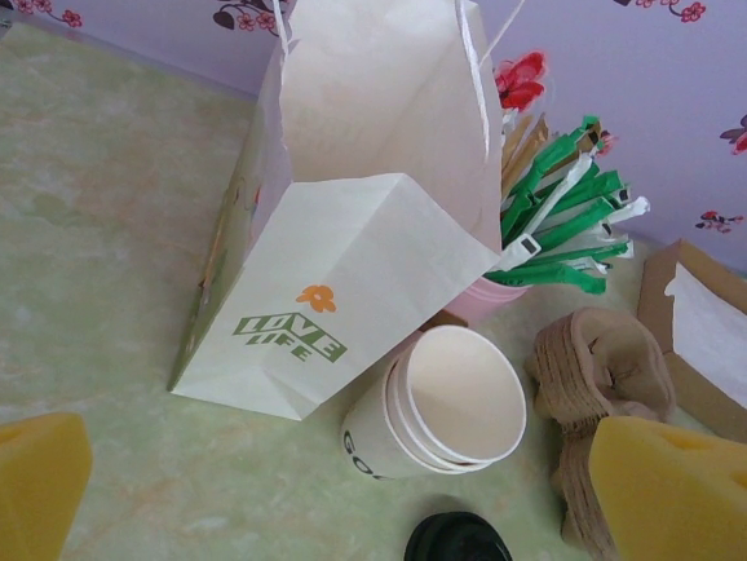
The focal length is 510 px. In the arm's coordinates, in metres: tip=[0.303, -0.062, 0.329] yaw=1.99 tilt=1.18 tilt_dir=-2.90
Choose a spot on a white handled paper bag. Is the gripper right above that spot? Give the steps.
White handled paper bag: pixel (361, 217)
Going straight down, the gripper lands at: (159, 555)
Offset right in the picture ~ 0.041 m
Offset up in the picture ~ 0.117 m
Picture right, in the arm's axes = (cos(yaw), sin(yaw)) = (cos(1.99), sin(1.99)) = (-0.407, 0.913)
Picture up, in the arm's axes = (-sin(yaw), cos(yaw)) = (-0.913, -0.407)
Move = offset right * picture right + offset up * picture up = 0.041 * (-0.407, 0.913) + 0.117 * (-0.913, -0.407) = (-0.124, -0.010) m
New position = tip + move = (0.303, -0.062) + (-0.124, -0.010) = (0.179, -0.072) m
Length of the move = sqrt((-0.124)**2 + (-0.010)**2) = 0.124 m
Lined up (within 0.02 m)? 0.124 >= 0.02, so no
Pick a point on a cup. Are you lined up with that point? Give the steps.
Cup: pixel (458, 385)
Going straight down, the gripper lands at: (159, 555)
Offset right in the picture ~ 0.183 m
Offset up in the picture ~ 0.110 m
Picture right, in the arm's axes = (cos(yaw), sin(yaw)) = (cos(1.99), sin(1.99)) = (-0.407, 0.913)
Picture up, in the arm's axes = (-sin(yaw), cos(yaw)) = (-0.913, -0.407)
Move = offset right * picture right + offset up * picture up = 0.183 * (-0.407, 0.913) + 0.110 * (-0.913, -0.407) = (-0.175, 0.122) m
New position = tip + move = (0.303, -0.062) + (-0.175, 0.122) = (0.128, 0.060) m
Length of the move = sqrt((-0.175)**2 + 0.122**2) = 0.213 m
Lined up (within 0.02 m)? 0.213 >= 0.02, so no
